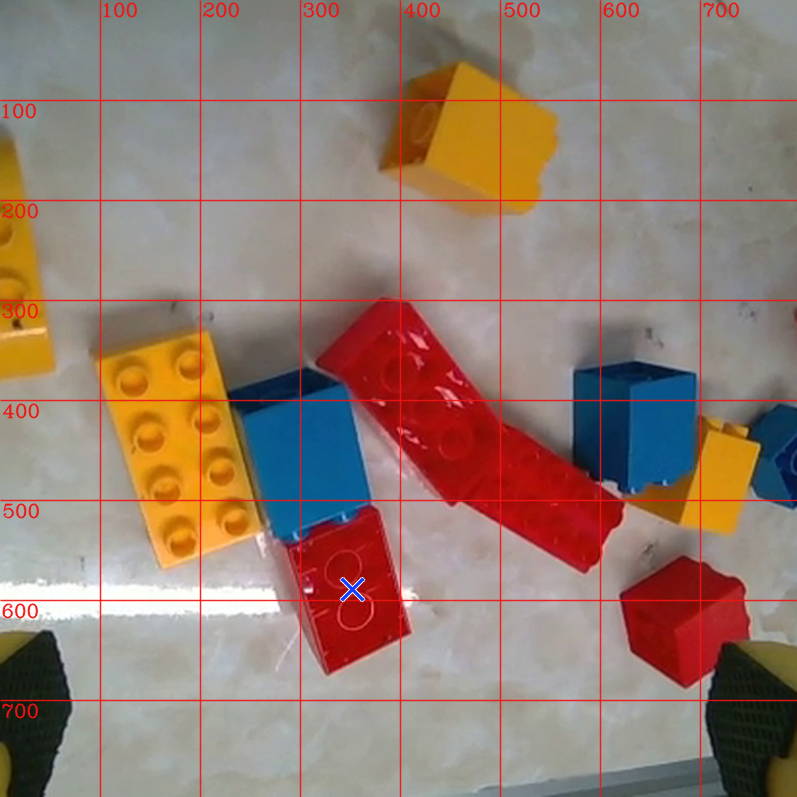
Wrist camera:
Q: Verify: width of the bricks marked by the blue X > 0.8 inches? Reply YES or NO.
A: YES
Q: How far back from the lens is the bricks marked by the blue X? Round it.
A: 10 inches
